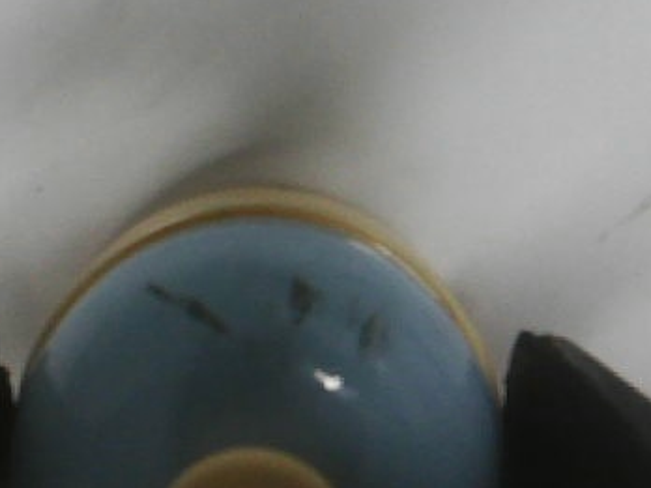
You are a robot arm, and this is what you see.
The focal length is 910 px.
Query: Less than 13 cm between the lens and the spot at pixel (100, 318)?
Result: Yep
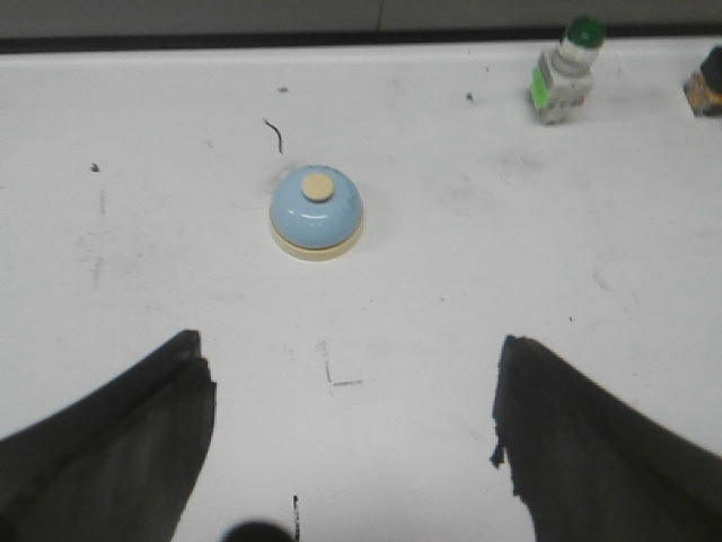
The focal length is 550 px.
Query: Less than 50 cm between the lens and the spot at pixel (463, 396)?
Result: Yep
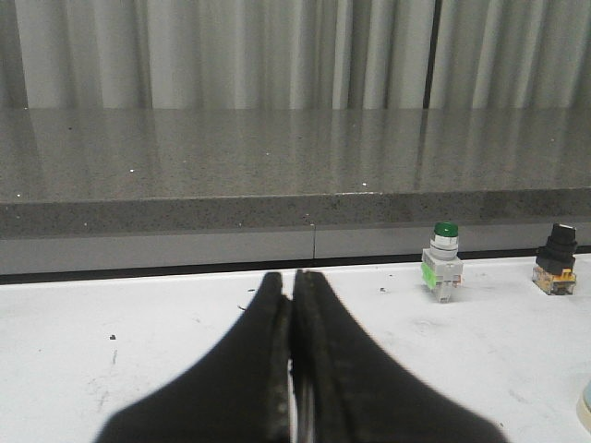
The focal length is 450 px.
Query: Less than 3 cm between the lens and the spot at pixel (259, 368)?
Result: Nope
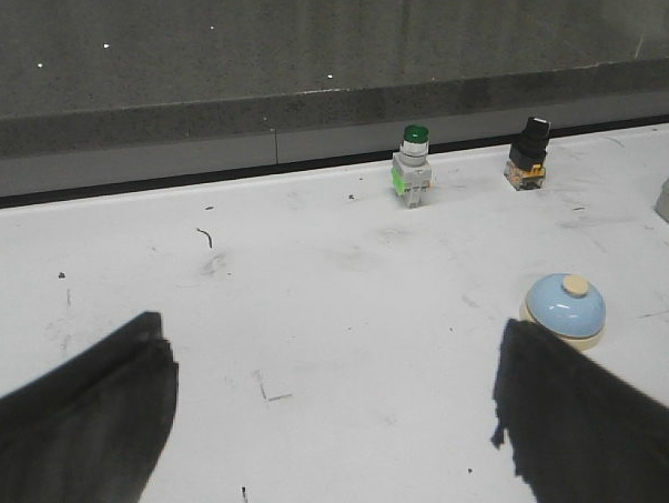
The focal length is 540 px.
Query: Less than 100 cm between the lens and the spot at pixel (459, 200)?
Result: Yep
